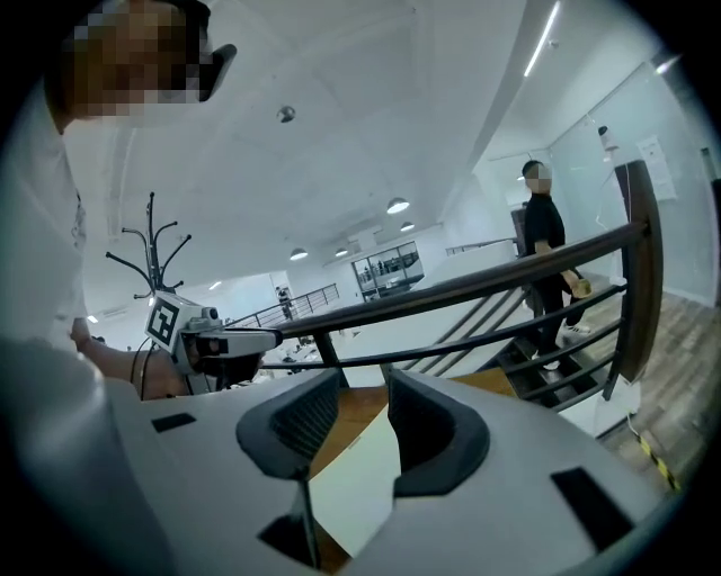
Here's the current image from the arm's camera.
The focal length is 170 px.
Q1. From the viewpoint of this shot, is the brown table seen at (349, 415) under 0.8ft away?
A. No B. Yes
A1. A.

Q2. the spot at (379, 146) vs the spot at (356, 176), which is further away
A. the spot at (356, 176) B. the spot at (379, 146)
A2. A.

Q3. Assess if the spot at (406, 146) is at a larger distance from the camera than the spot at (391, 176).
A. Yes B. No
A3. B.

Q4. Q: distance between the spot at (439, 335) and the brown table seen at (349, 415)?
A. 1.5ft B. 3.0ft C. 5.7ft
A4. C.

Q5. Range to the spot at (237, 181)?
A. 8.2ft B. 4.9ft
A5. A.

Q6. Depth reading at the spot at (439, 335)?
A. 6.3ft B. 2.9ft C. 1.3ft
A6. A.

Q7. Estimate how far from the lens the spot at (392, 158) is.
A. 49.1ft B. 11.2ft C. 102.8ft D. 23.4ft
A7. B.

